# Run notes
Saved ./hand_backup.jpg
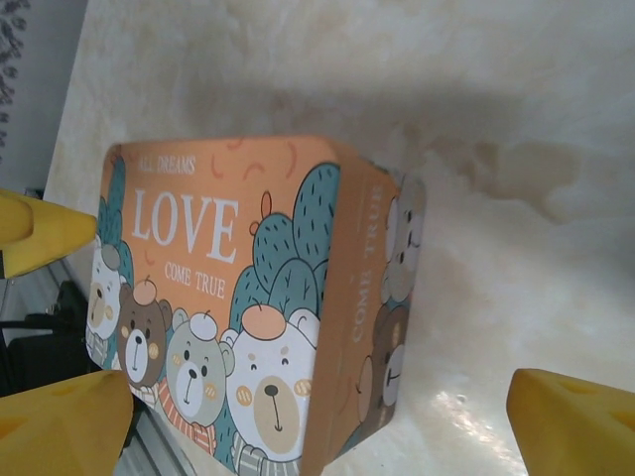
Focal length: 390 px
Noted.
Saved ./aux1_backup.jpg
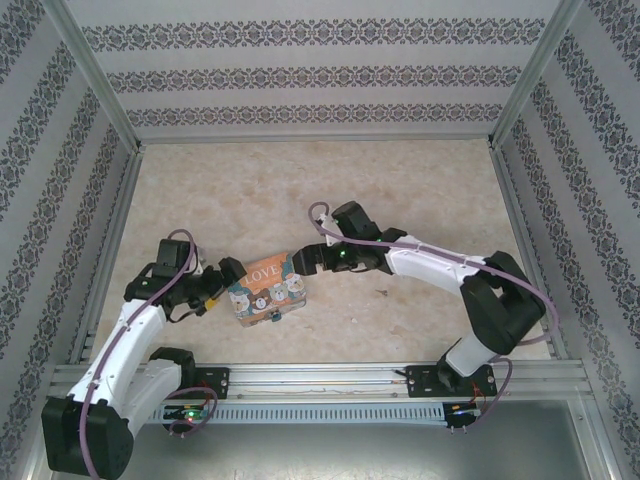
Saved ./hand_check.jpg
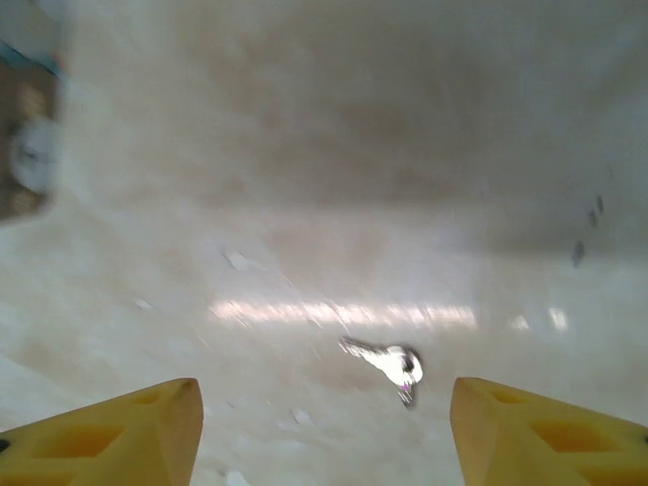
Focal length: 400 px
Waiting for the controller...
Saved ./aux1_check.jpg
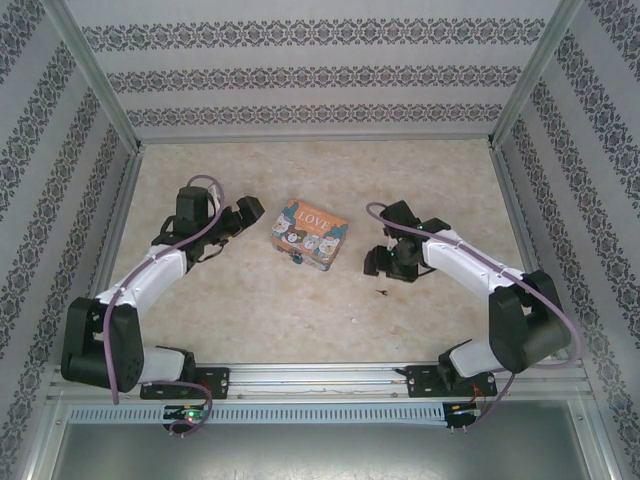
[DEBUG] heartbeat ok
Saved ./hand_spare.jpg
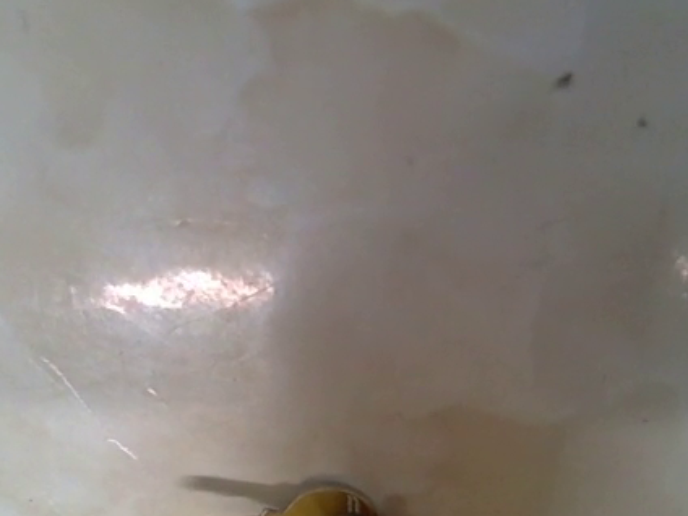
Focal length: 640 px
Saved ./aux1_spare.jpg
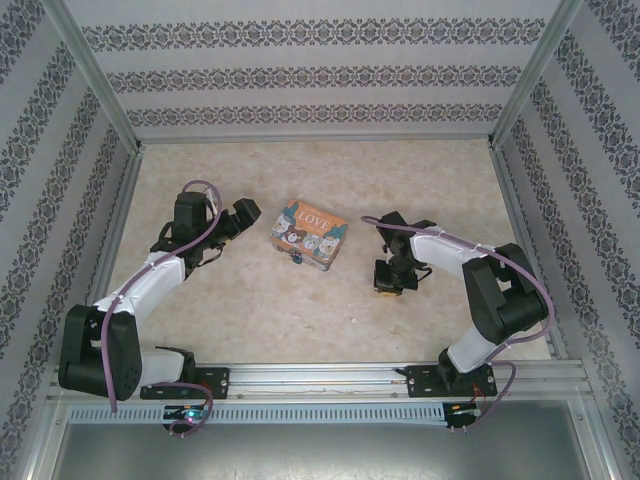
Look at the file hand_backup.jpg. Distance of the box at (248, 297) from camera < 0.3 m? yes
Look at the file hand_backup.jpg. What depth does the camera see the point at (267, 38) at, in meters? approximately 0.251 m
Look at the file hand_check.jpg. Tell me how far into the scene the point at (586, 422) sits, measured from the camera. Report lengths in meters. approximately 0.069 m
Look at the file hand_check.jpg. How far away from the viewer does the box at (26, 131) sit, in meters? approximately 0.145 m
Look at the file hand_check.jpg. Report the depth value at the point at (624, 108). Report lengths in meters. approximately 0.106 m
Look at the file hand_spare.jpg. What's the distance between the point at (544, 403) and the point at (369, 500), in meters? approximately 0.029 m
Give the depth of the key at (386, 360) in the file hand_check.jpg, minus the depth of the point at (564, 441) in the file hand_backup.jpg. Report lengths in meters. 0.074 m
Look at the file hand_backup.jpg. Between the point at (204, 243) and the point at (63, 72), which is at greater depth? the point at (63, 72)
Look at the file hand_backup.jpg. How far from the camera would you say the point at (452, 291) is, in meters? approximately 0.170 m
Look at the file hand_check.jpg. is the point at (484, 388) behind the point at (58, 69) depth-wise no
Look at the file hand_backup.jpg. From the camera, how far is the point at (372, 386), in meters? approximately 0.162 m
